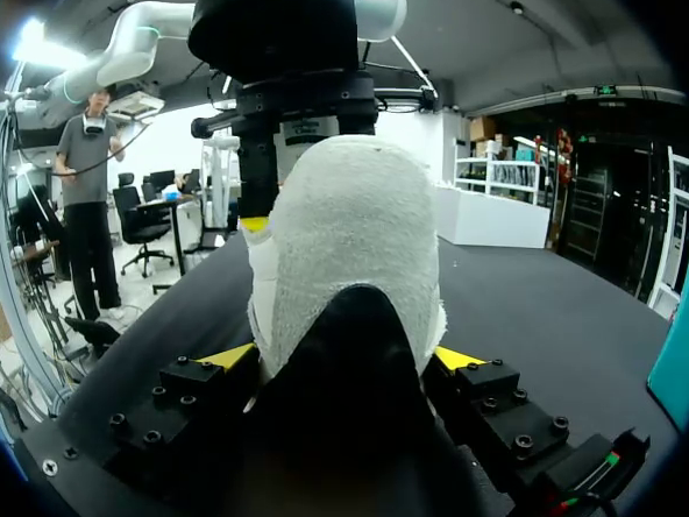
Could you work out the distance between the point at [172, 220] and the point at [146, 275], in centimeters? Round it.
Close to 96 cm.
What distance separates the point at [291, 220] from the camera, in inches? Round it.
Its depth is about 3 in.
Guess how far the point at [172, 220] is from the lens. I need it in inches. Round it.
The camera is 60 in from the point at [172, 220].
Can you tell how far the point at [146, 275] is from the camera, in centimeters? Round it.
192 cm or so.
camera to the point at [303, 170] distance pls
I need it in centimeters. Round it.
Maybe 8 cm.
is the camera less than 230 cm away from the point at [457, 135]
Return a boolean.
false
